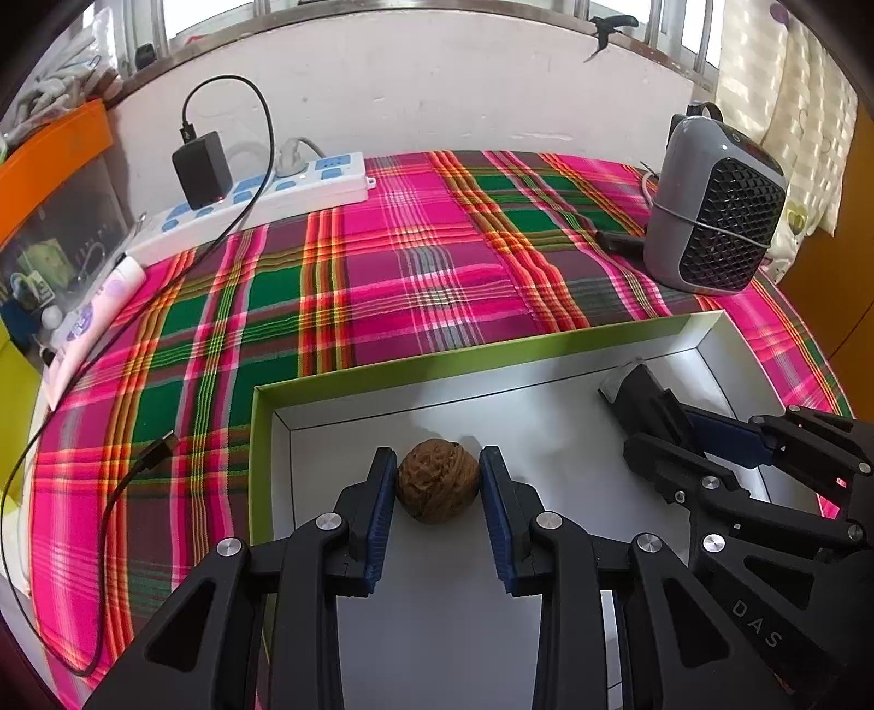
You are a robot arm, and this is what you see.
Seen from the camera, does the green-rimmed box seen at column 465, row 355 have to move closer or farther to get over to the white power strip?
farther
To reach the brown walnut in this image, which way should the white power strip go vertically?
down
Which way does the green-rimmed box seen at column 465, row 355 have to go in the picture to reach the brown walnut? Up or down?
down
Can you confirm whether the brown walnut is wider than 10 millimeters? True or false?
true
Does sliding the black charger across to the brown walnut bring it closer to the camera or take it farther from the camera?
closer
